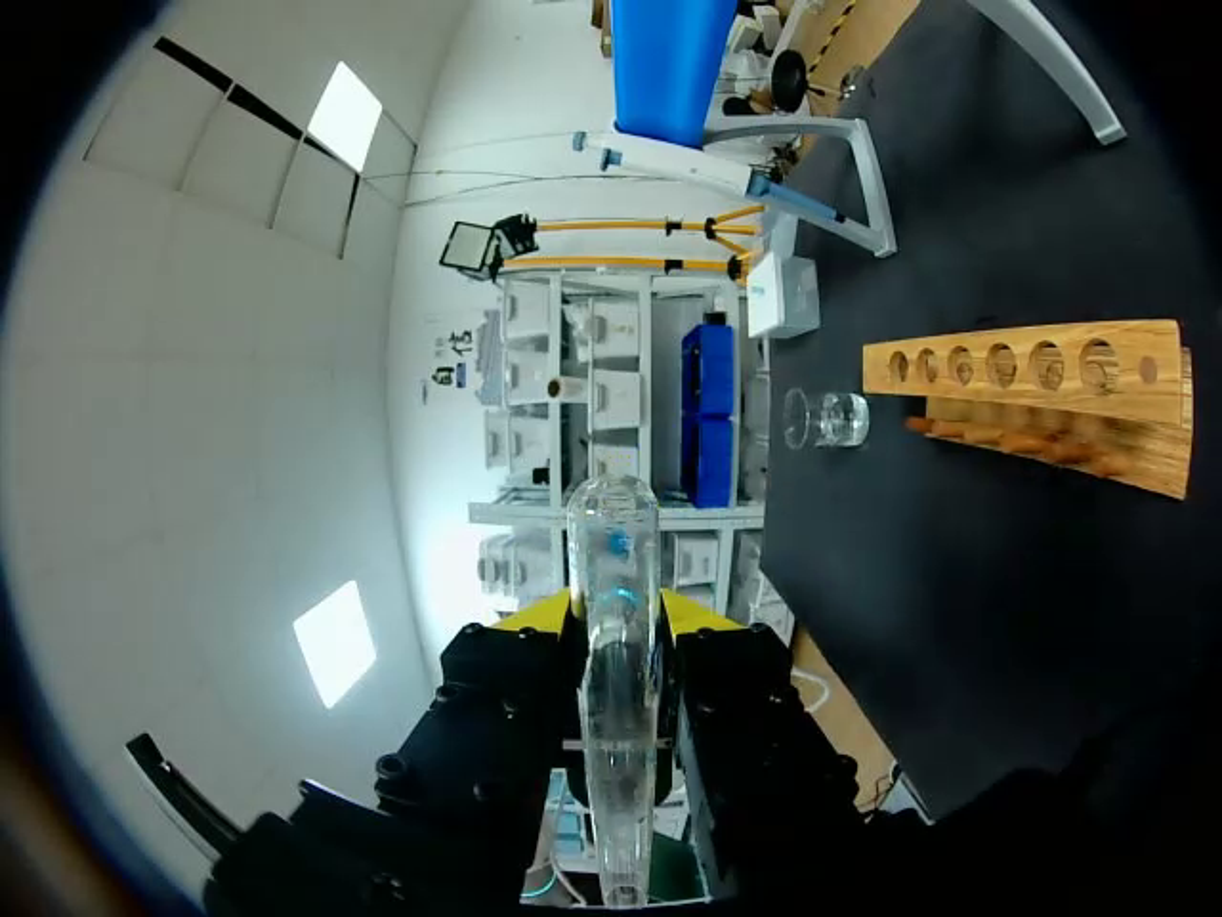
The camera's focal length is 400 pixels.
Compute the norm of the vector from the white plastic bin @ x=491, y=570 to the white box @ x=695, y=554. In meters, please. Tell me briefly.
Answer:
That's roughly 1.078 meters.
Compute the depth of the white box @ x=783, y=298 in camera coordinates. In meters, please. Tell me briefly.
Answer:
The white box @ x=783, y=298 sits about 0.469 meters away.
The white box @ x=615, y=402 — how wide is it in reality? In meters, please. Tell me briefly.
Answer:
I'd put it at 0.212 meters.
